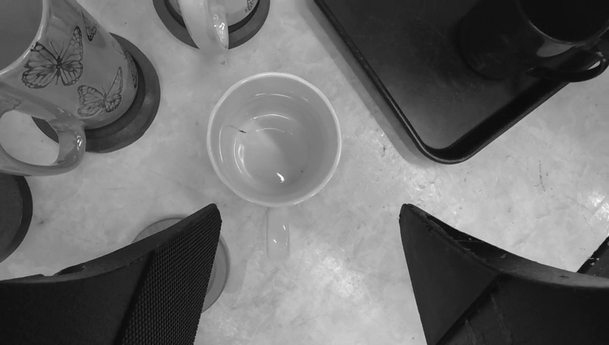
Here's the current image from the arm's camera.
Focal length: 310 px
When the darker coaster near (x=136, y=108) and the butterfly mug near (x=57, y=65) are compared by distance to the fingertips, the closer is the butterfly mug.
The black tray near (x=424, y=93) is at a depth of 314 millimeters.
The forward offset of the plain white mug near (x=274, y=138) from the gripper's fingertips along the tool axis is 132 millimeters.
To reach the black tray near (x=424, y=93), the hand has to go right.
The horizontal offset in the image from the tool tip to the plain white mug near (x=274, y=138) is 34 millimeters to the left.
